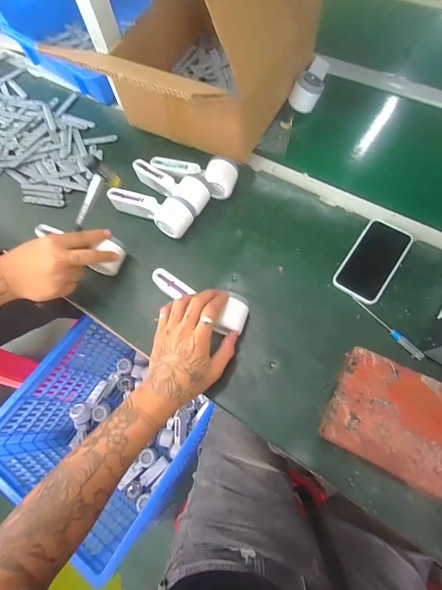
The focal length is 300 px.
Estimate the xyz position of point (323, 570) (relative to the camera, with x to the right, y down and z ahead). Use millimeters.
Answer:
(155, 417, 446)

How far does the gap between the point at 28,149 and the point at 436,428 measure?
2.942 feet

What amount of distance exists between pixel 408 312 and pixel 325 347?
0.143m

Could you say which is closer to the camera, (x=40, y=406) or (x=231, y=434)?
(x=231, y=434)

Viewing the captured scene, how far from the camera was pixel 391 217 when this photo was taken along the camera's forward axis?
522 millimetres

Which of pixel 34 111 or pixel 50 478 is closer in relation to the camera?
pixel 50 478

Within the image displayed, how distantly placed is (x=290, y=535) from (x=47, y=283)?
1.805ft

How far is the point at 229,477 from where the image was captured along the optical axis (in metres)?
0.540

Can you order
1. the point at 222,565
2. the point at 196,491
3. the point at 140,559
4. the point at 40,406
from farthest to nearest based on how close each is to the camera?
the point at 140,559, the point at 40,406, the point at 196,491, the point at 222,565

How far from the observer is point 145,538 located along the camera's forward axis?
104.5 centimetres

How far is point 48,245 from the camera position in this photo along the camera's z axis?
16.26 inches

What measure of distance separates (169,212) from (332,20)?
90.3cm

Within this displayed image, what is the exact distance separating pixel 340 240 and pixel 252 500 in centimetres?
48.1

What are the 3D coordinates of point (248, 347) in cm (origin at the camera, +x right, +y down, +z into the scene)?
(4.3, 8.2, 46.5)

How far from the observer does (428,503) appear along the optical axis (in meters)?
0.372

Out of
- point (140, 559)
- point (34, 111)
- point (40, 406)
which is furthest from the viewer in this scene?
point (140, 559)

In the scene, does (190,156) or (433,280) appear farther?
(190,156)

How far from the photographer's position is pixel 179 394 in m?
0.369

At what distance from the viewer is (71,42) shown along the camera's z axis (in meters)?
0.786

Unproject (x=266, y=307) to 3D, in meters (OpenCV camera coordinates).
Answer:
(0.076, 0.021, 0.487)

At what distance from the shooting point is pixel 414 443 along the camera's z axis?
36.7 centimetres

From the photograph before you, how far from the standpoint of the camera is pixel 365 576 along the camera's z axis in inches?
18.40

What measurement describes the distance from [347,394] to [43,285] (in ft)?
1.463
